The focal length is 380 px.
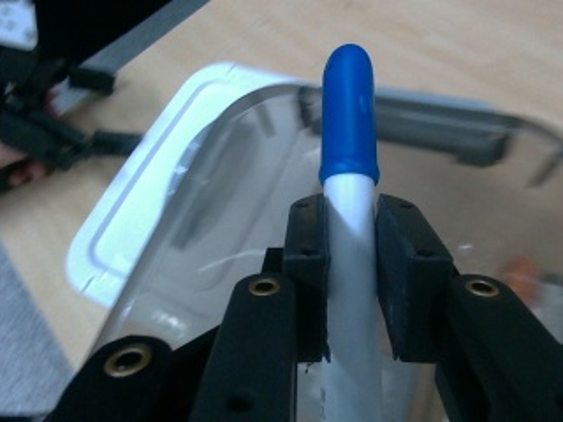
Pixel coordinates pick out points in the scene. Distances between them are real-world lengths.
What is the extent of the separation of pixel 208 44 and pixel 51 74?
0.149 metres

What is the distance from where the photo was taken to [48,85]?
363 mm

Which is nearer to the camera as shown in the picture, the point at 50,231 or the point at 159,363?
the point at 159,363

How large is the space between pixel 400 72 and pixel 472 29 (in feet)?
0.272

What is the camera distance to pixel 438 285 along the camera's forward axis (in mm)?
74

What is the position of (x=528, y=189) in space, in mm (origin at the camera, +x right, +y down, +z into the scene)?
(108, -10, 158)

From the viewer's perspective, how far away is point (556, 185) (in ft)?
0.466

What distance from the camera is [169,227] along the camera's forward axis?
169 mm

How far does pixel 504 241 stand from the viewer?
25.2cm

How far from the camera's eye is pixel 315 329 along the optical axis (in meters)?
0.080

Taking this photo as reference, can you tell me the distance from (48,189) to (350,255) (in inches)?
14.29

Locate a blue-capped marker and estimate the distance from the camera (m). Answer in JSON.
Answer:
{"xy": [349, 132], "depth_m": 0.113}

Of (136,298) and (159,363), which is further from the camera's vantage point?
(136,298)

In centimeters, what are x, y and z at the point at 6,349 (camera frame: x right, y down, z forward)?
(-70.9, 35.8, 104.6)

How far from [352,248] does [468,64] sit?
0.306 m

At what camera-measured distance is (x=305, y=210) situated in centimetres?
10.1

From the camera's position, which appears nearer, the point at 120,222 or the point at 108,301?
the point at 108,301

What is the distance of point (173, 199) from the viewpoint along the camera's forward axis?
176 mm
